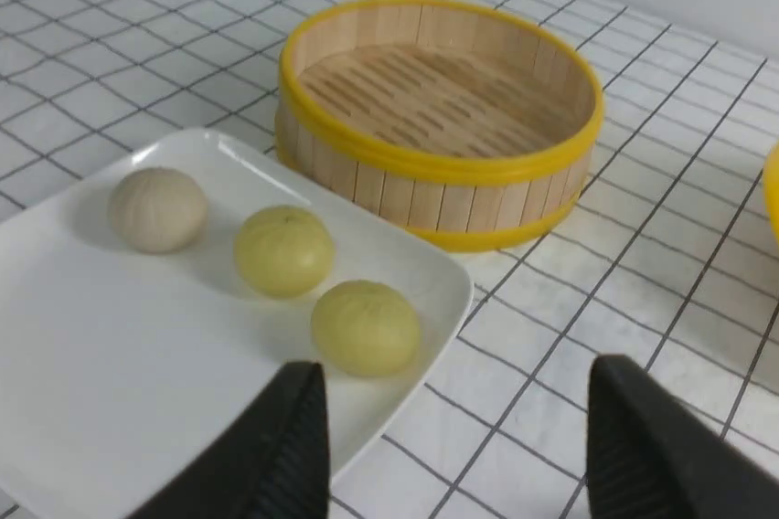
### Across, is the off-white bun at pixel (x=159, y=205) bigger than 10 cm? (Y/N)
N.

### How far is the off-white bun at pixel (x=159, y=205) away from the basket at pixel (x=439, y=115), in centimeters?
21 cm.

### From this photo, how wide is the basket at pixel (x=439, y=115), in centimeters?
21 cm.

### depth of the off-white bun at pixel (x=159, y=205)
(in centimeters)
46 cm.

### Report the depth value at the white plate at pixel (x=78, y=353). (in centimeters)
42 cm.

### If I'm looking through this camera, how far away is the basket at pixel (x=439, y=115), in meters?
0.58 m.

